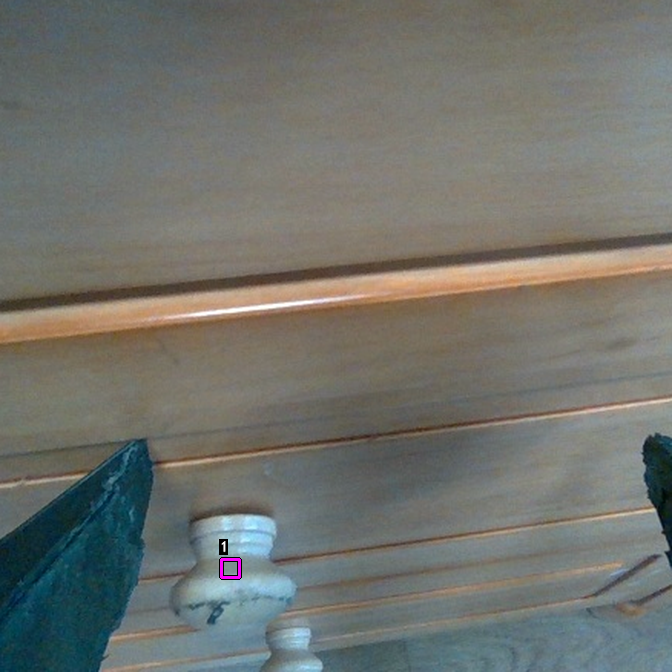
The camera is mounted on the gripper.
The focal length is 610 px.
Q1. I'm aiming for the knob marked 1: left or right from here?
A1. left

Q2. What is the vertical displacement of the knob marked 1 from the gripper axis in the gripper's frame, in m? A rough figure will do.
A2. down 0.03 m

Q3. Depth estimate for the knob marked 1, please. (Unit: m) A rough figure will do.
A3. 0.11 m

